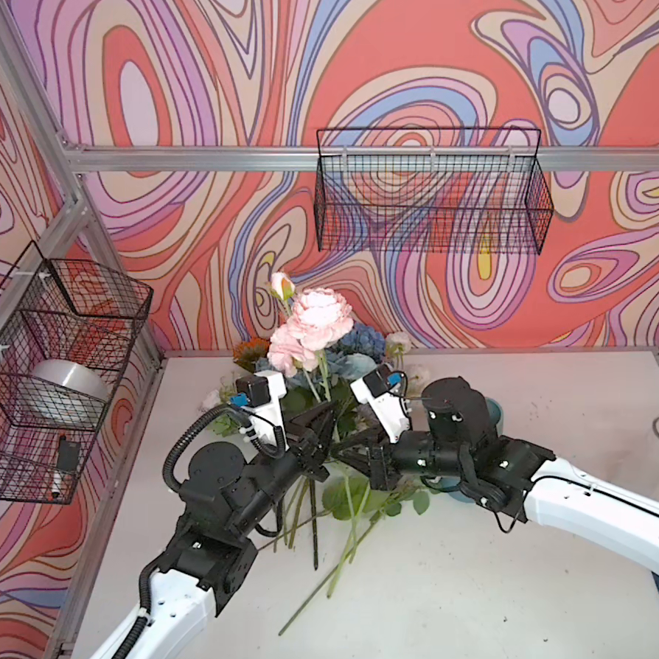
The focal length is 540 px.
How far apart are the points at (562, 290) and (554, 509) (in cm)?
75.0
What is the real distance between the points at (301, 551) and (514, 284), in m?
0.70
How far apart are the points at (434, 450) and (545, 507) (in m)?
0.15
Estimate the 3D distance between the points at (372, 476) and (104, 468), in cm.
66.3
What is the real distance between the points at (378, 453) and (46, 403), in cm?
46.2
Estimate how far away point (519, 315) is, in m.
1.22
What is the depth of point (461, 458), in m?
0.61
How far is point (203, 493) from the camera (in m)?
0.53
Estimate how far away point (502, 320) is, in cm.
123.4
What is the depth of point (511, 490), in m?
0.58
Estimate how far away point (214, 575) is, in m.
0.56
